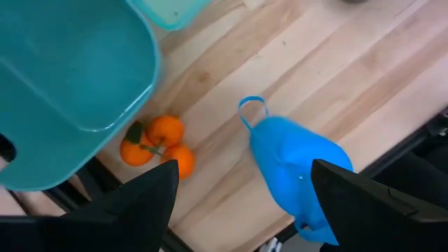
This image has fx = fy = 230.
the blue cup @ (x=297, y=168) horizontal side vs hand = right
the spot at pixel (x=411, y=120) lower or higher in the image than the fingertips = higher
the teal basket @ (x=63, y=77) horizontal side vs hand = left
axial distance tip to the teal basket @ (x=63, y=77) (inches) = 7
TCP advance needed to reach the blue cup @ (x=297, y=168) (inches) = 2
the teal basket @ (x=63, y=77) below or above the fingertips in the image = above
